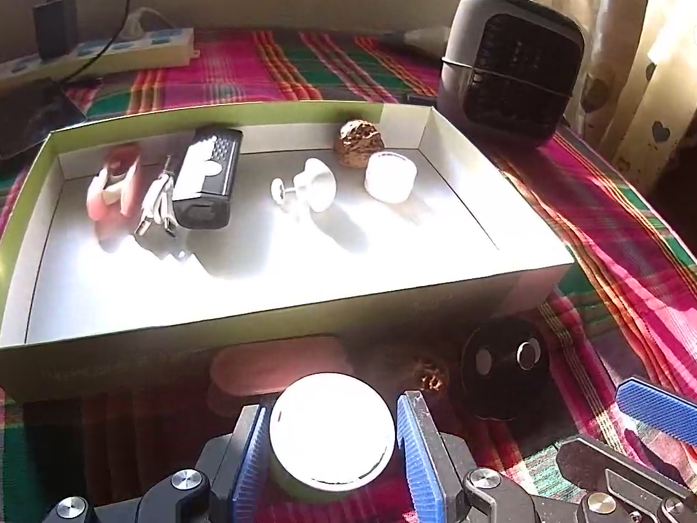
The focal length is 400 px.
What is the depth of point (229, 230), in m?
0.184
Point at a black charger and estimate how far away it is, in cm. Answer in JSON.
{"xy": [54, 24], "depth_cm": 25.1}
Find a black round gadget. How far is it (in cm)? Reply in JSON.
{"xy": [506, 370], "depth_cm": 14.2}
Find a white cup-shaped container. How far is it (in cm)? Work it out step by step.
Location: (390, 177)
Opposite edges: (365, 169), (413, 186)
Size in pixels = √((413 - 365)² + (186 - 169)²) = 51 px
Physical size ≈ 2.8 cm
Depth = focal length · physical size / size in pixels = 400 · 2.8 / 51 = 22.0 cm
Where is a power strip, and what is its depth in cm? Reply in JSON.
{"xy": [130, 56], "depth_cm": 29.8}
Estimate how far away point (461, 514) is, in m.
0.071
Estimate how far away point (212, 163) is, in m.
0.180
